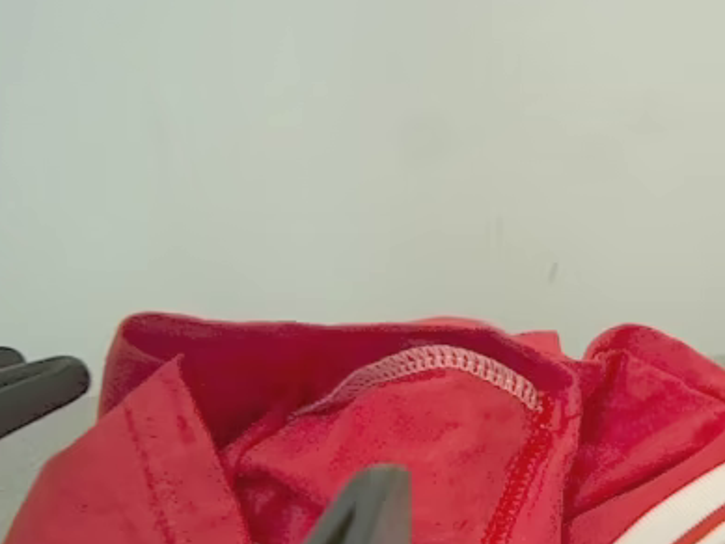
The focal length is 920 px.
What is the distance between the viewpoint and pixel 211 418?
0.760 ft

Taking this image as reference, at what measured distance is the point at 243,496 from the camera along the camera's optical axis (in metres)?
0.21

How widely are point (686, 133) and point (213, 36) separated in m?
0.32

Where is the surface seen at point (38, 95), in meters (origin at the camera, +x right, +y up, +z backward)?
(-0.214, 0.116, -0.746)

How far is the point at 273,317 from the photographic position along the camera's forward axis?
73.3 cm

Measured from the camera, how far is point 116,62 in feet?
2.35

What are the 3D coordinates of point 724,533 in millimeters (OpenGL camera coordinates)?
(79, -56, -185)

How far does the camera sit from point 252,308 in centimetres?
73.8

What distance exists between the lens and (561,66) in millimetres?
598

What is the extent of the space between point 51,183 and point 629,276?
427 millimetres

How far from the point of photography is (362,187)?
67.4cm

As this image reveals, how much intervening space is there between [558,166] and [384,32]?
0.447 ft

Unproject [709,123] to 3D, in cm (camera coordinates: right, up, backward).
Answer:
(21.8, 9.9, -57.1)

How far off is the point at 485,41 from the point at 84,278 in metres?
0.36

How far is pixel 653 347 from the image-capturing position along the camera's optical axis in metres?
0.24

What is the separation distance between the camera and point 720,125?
1.868 ft
